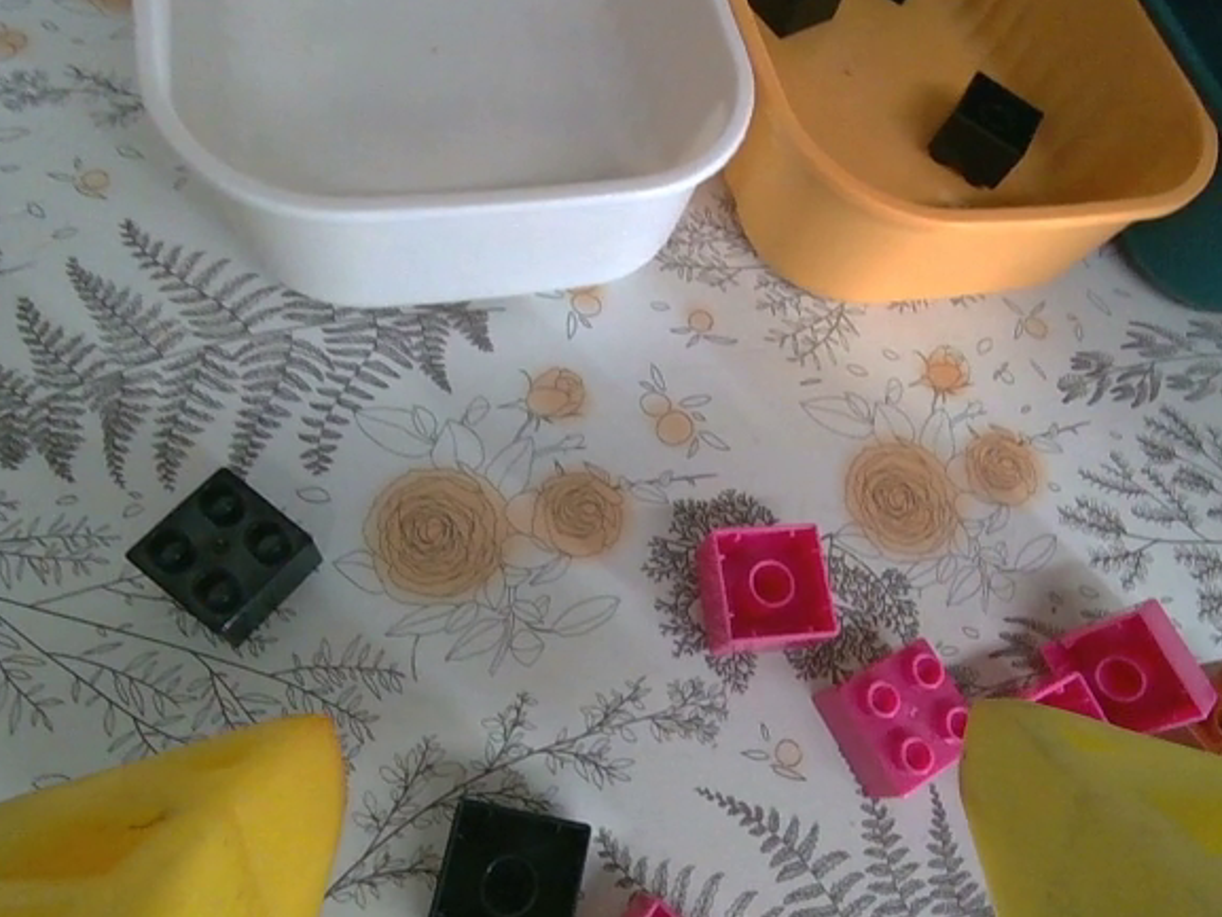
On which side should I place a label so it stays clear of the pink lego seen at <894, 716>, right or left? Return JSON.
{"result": "left"}

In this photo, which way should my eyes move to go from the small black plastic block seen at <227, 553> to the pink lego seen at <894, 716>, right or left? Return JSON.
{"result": "right"}

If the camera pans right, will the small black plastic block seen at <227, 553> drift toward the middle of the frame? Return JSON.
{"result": "no"}

